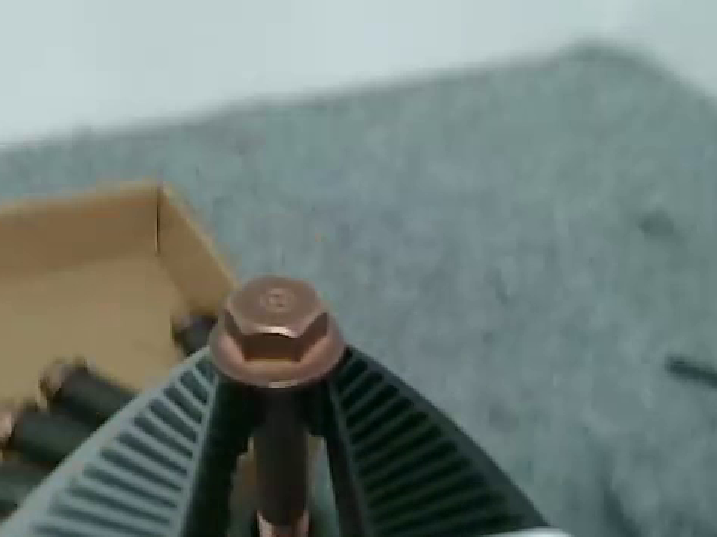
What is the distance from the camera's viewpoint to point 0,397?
29.3cm

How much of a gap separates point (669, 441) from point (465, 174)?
0.762ft

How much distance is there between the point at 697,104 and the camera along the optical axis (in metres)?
0.625

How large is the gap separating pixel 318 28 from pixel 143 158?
6.71 inches

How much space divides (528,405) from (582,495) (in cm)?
5.0

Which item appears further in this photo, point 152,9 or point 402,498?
point 152,9

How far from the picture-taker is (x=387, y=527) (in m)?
0.086

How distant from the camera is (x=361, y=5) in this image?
53.2 centimetres

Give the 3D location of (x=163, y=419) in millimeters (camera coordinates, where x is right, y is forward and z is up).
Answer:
(-30, 105, -23)

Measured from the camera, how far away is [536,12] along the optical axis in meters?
0.644

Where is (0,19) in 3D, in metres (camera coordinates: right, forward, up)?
(-0.208, 0.397, 0.145)

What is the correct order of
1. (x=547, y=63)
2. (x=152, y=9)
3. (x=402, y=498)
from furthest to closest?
(x=547, y=63), (x=152, y=9), (x=402, y=498)

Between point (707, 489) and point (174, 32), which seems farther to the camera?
point (174, 32)

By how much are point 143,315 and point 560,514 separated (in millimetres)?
213

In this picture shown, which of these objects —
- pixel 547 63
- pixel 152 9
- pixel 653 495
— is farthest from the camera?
pixel 547 63

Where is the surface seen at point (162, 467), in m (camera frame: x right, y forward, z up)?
(-0.027, 0.094, -0.028)

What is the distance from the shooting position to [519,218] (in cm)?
45.9

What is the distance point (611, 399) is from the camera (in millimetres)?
347

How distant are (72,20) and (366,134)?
0.212 metres

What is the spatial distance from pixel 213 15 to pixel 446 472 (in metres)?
0.440

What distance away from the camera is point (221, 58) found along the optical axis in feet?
1.617

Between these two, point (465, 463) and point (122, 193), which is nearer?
point (465, 463)

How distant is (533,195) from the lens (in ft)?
1.582
